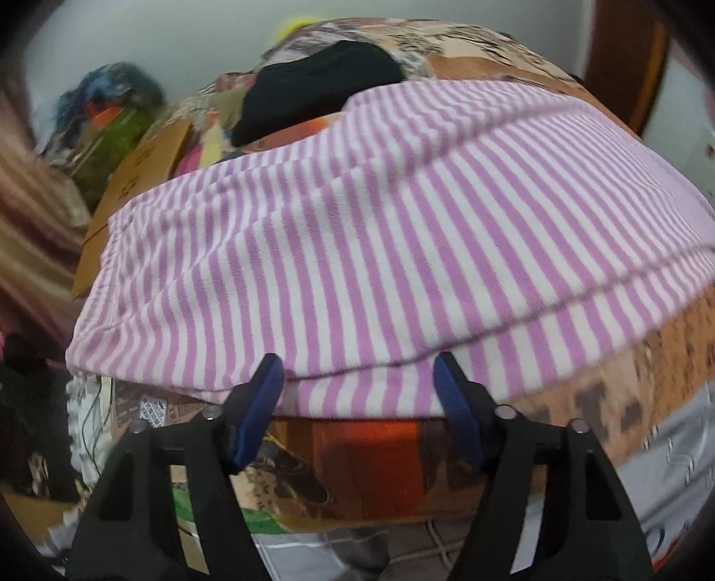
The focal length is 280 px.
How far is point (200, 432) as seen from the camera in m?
0.062

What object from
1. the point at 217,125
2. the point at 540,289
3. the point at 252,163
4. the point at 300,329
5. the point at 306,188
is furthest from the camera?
the point at 217,125

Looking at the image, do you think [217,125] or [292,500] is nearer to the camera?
[292,500]

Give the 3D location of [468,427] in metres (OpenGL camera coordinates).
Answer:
(0.033, -0.042, -0.071)

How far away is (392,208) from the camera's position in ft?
0.469

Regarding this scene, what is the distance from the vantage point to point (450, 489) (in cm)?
9.1

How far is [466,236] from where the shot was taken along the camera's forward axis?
122 mm

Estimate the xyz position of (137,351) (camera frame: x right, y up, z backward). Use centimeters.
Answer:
(-14.8, -4.2, -13.6)

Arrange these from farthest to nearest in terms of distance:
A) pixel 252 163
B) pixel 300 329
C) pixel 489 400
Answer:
pixel 252 163 → pixel 300 329 → pixel 489 400

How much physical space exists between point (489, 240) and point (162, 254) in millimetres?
216

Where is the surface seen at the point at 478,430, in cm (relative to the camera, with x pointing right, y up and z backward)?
(3.4, -4.0, -6.6)

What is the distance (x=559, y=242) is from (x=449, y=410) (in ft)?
0.306

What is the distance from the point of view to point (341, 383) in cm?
11.8

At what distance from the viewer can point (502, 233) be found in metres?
0.117

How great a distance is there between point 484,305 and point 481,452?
6.3 cm

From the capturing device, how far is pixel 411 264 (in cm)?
12.7

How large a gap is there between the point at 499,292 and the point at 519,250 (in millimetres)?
25

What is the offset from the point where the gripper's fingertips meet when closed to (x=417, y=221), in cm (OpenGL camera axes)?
(3.0, 6.9, -0.4)

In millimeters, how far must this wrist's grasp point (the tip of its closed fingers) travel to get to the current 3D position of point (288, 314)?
41

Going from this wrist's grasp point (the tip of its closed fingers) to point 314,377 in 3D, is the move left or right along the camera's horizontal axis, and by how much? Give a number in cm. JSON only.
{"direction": "left", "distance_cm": 2.0}

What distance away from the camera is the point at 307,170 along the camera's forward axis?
6.87 inches

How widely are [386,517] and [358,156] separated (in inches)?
8.25

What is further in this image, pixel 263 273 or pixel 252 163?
pixel 252 163

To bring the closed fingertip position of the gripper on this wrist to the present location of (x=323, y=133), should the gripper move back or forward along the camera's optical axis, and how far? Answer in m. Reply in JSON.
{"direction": "forward", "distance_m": 0.088}

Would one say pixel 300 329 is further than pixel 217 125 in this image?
No

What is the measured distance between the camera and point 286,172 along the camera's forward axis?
17.8 centimetres

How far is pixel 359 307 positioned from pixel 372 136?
133 mm
